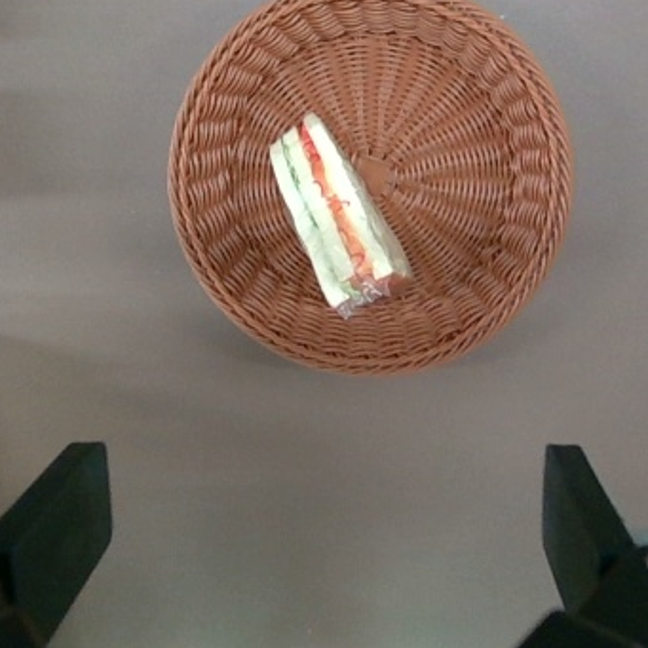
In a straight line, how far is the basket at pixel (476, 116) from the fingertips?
43.2 cm

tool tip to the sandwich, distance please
33.9 cm

